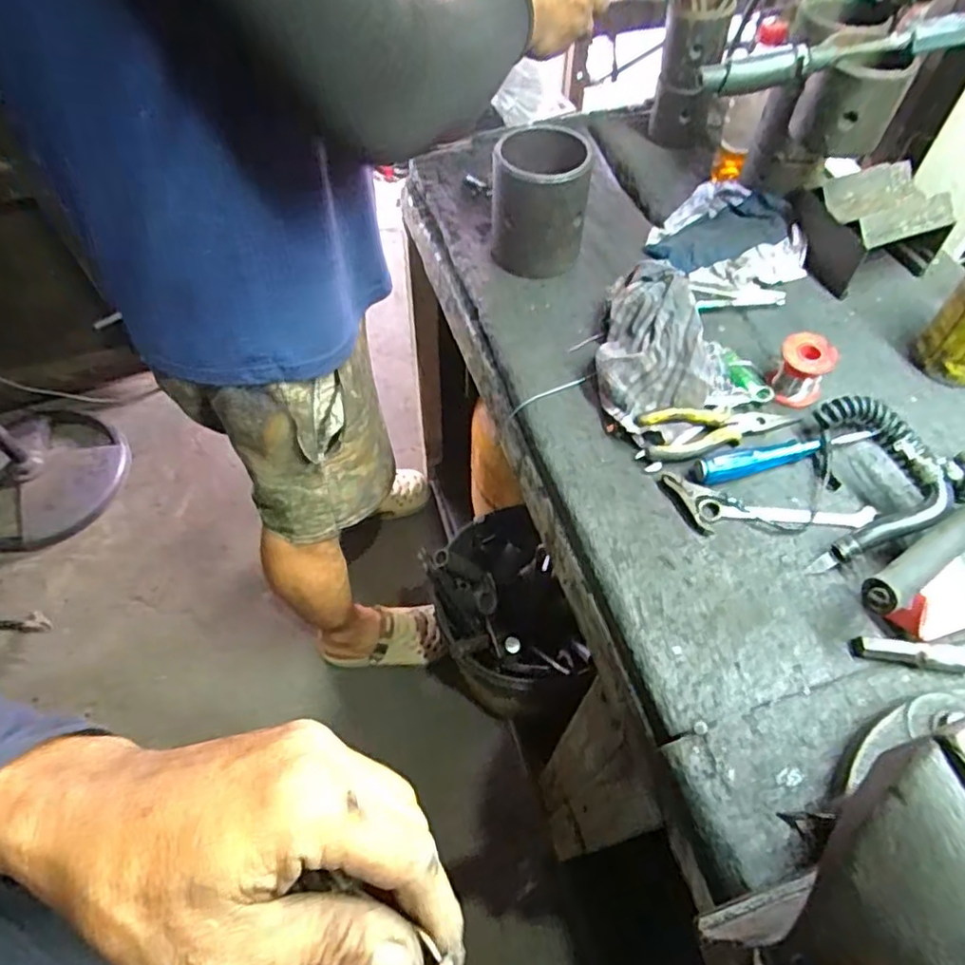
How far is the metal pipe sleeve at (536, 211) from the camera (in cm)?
75.5
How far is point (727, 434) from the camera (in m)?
0.61
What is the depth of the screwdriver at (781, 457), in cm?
61.7
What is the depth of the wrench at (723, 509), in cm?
58.3
